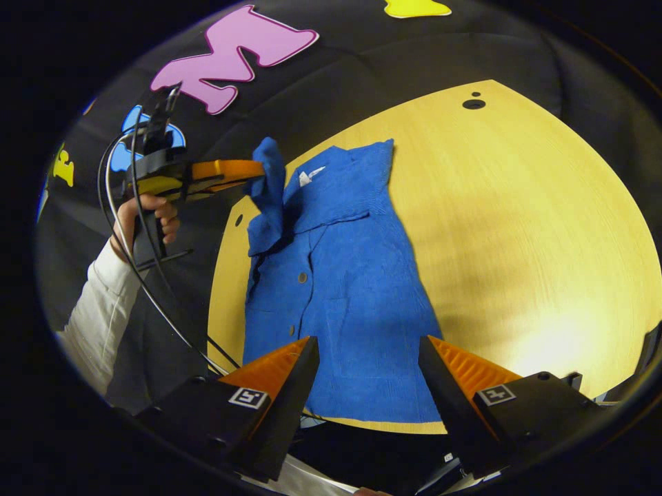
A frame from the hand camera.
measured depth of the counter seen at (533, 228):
0.19 metres
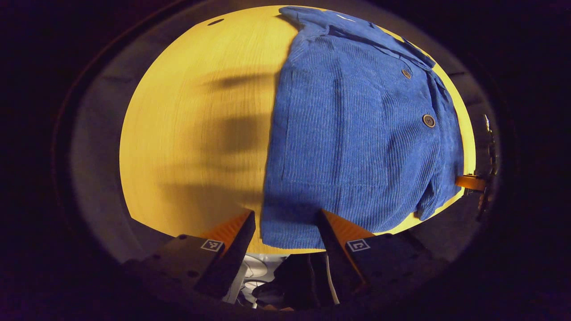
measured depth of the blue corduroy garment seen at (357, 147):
0.12 metres
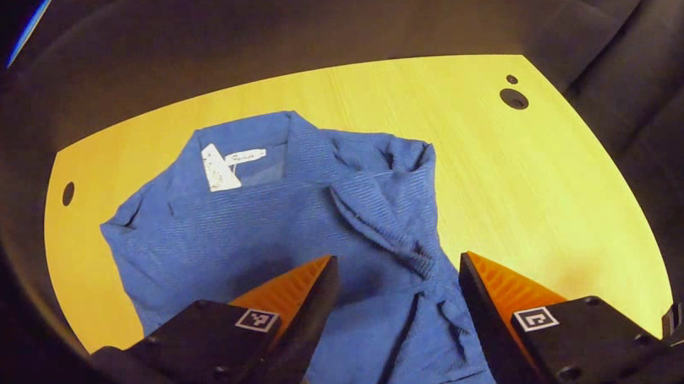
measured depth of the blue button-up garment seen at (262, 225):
0.29 metres
